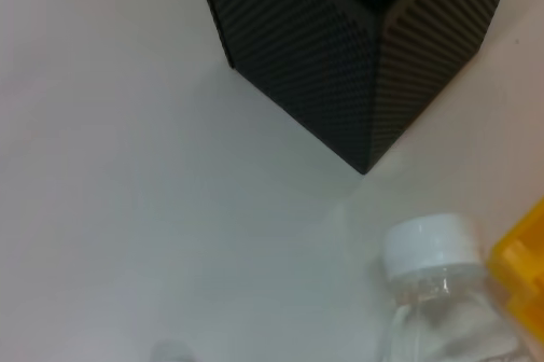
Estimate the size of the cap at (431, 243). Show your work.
True size ~ 3.0 cm
Opposite edges: (383, 252), (478, 236)
Size in pixels = sqrt((478 - 383)**2 + (252 - 236)**2) = 96 px
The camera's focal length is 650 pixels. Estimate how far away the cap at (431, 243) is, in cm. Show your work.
Depth = focal length * true size / size in pixels = 650 * 3.0 / 96 = 20.3 cm
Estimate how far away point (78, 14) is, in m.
0.263
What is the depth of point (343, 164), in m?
0.248
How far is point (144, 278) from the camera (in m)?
0.238
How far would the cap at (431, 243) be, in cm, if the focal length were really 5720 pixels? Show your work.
Depth = focal length * true size / size in pixels = 5720 * 3.0 / 96 = 178.8 cm
